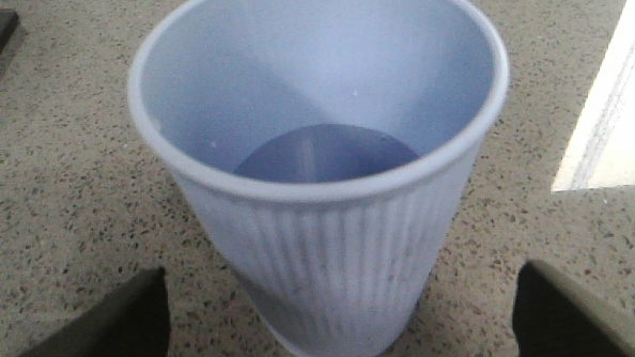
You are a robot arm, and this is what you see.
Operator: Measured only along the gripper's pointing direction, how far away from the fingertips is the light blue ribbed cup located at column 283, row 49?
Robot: 5.9 centimetres along the approach axis.
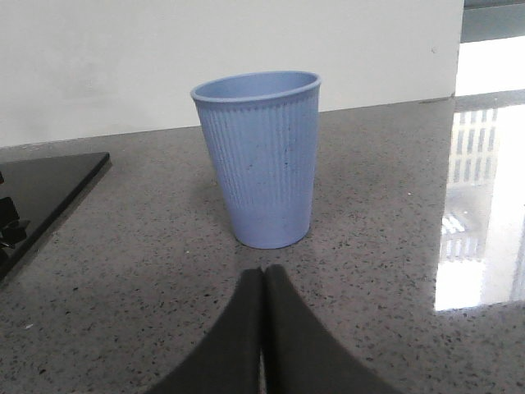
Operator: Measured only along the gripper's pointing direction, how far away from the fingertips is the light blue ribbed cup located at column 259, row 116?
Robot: 12.6 centimetres along the approach axis.
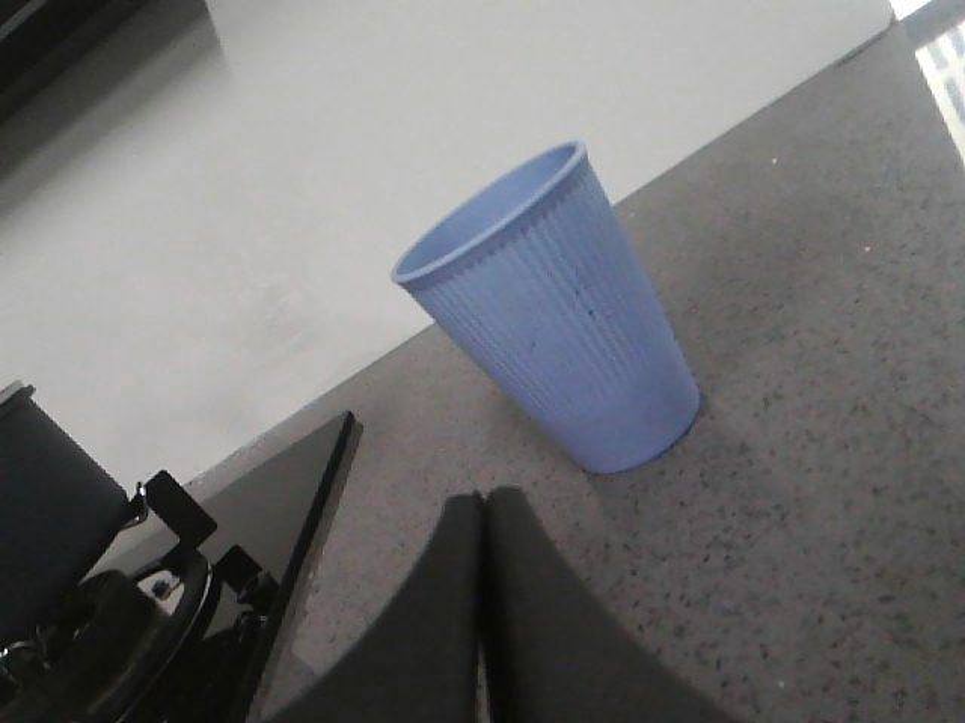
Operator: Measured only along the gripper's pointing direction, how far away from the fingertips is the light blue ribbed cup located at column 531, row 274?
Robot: 12.7 centimetres along the approach axis.
